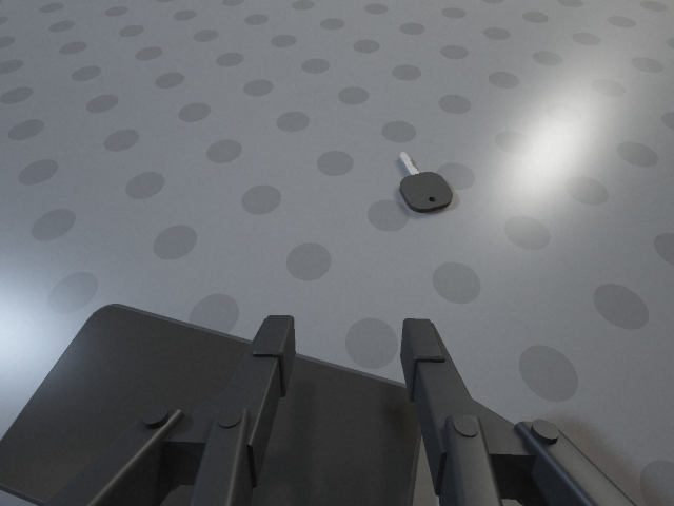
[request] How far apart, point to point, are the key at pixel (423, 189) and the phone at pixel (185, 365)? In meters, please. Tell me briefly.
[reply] Just about 0.151 m.
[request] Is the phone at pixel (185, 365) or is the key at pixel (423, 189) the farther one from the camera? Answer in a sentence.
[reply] That would be the key.
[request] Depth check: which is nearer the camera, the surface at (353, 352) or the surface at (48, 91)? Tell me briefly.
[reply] The surface at (353, 352).
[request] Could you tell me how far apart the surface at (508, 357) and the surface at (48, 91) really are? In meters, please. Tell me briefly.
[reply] Straight line: 0.368 m.
